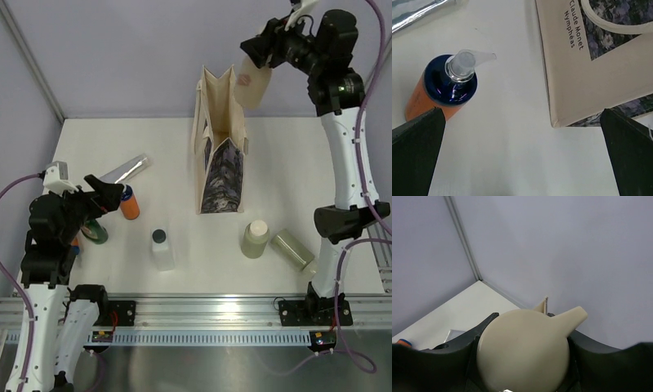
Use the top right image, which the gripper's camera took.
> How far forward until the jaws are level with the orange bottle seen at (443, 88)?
8 cm
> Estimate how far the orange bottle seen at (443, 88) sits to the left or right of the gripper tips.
left by 8 cm
